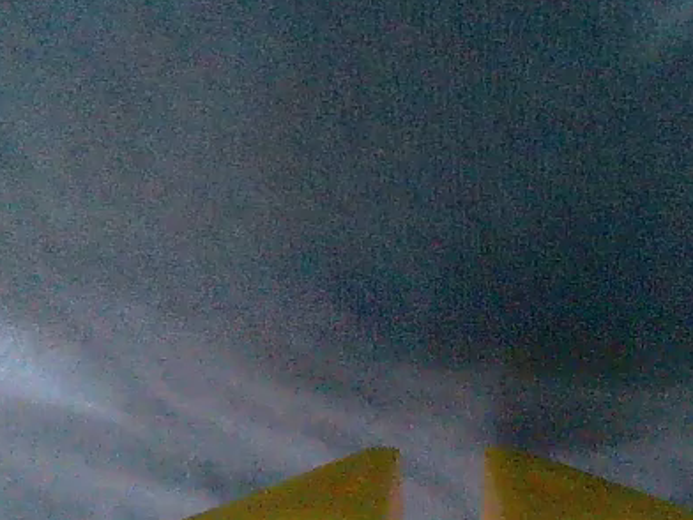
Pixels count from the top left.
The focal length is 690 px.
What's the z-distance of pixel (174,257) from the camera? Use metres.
Roughly 0.101m from the viewpoint.
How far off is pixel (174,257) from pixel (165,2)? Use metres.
Somewhere around 0.037m.
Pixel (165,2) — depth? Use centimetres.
Estimated at 7.7cm.
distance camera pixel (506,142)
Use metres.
Roughly 0.080m from the viewpoint.
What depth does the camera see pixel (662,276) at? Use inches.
It's 3.4in away.
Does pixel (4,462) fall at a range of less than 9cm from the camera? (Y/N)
N.
